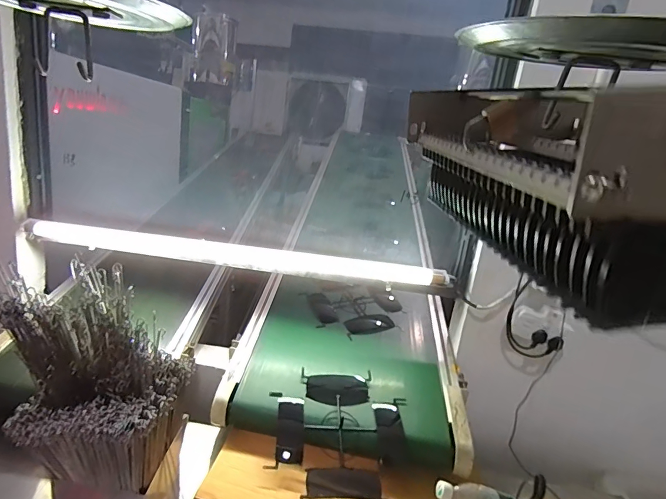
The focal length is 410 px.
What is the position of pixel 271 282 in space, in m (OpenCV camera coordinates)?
(-0.213, 0.112, 1.349)

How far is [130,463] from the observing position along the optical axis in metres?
0.564

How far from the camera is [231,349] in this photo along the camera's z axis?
1.088m

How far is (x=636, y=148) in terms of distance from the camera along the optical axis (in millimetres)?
194

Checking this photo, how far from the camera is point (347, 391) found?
3.304ft

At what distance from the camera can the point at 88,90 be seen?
1594mm

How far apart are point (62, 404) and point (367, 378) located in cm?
69.1

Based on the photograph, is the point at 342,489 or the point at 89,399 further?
the point at 342,489

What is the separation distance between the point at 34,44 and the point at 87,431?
1057 millimetres

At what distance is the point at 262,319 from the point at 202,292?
248 millimetres

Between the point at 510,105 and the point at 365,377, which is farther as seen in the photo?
the point at 365,377

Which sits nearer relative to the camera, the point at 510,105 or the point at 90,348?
the point at 510,105

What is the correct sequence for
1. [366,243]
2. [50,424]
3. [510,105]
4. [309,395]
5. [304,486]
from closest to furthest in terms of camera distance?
1. [510,105]
2. [50,424]
3. [304,486]
4. [309,395]
5. [366,243]

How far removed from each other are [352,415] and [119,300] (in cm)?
58.8

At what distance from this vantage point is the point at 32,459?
0.945 m

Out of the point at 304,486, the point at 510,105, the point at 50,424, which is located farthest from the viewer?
the point at 304,486

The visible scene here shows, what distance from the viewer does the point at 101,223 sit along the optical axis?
148.9cm

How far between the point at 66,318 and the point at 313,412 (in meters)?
0.577

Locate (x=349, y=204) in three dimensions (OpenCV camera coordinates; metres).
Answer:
(0.079, -0.248, 2.253)

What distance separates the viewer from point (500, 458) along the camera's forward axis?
110.6 centimetres

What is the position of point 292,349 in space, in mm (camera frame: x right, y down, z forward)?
(-116, 274, 1109)

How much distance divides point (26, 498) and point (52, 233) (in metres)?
0.676

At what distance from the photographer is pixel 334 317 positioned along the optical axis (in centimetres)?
125.7
